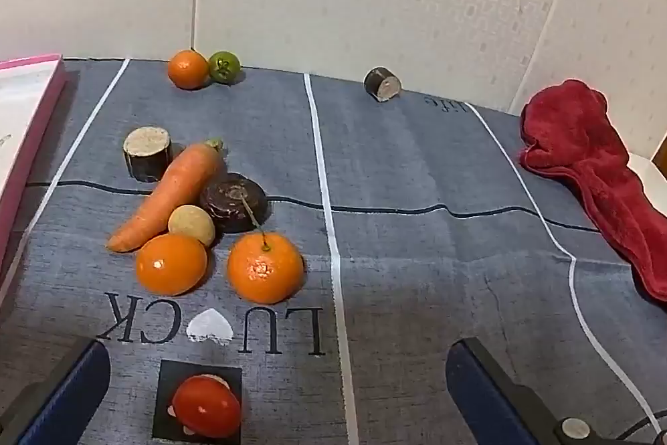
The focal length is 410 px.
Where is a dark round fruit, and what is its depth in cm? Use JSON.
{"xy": [234, 204], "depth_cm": 24.9}
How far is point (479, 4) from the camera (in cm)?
36.0
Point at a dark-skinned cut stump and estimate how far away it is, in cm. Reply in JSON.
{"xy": [147, 152], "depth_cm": 26.7}
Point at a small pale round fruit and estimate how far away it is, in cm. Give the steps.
Location: (193, 224)
Edge pixels: (170, 214), (215, 232)
Apparent span = sqrt((215 - 170)**2 + (232 - 214)**2) = 48 px
Physical span ~ 2.8 cm
Distance = focal length * physical span / apparent span = 410 * 2.8 / 48 = 23.9 cm
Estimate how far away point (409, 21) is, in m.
0.382
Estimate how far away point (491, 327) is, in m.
0.223
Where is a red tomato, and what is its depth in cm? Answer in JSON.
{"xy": [207, 407], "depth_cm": 16.0}
